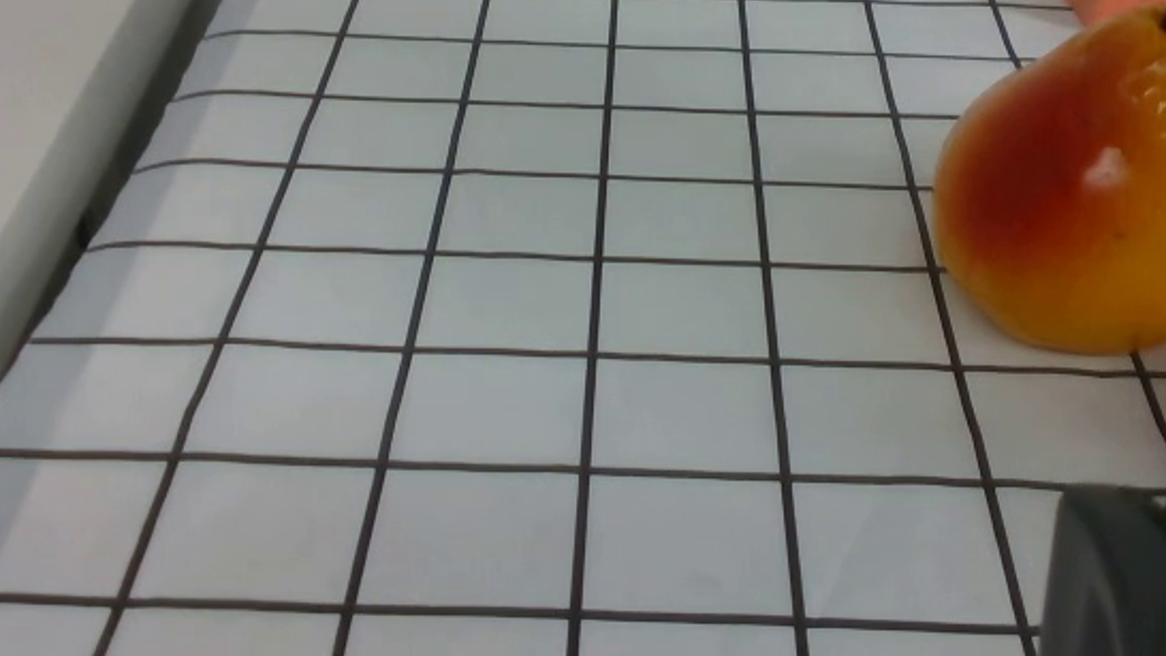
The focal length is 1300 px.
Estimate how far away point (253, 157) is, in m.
0.468
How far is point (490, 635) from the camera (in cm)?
32.4
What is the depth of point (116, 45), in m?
0.519
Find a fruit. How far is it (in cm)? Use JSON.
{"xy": [1098, 201], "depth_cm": 35.9}
